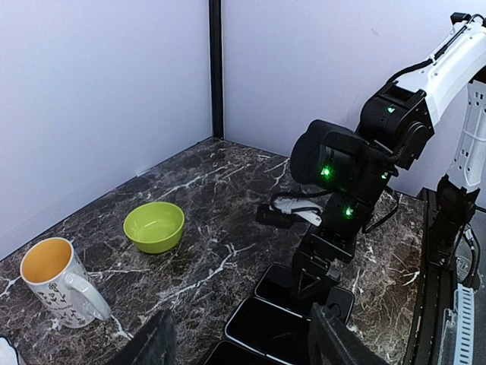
Operator: Looking at this frame, how far are the fingertips from the white mug at <57, 284>? Roughly is fine. Don't use digits.
Robot: Twenty-eight centimetres.
Operator: Looking at this frame, how far are the fingertips from the glossy black phone at <278, 284>? Roughly is fine. Don't use digits.
Robot: Thirty-one centimetres.
Operator: Looking at this frame, how far are the fingertips from the green bowl at <154, 226>? Roughly is fine. Don't use digits.
Robot: Forty-three centimetres.
